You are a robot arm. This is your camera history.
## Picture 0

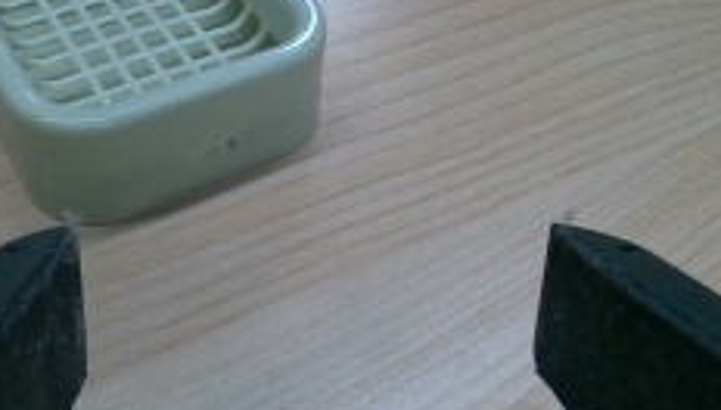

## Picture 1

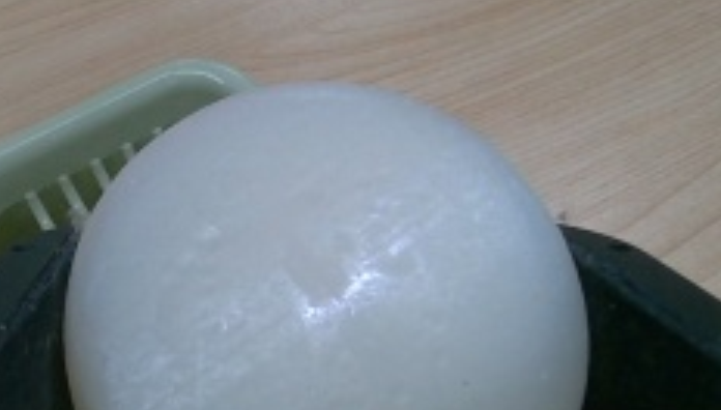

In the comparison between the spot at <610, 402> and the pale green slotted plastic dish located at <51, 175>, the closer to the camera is the spot at <610, 402>.
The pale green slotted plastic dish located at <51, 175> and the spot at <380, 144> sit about 10.3 cm from each other.
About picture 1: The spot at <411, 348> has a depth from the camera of 7.0 cm.
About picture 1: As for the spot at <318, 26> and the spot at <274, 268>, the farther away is the spot at <318, 26>.
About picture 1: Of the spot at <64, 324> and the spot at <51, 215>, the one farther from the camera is the spot at <51, 215>.
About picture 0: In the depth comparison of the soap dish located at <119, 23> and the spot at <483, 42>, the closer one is the soap dish located at <119, 23>.
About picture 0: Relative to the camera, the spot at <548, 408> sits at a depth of 15.6 cm.
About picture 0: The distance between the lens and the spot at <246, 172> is 18.3 cm.
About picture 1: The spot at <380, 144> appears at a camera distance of 8.1 cm.
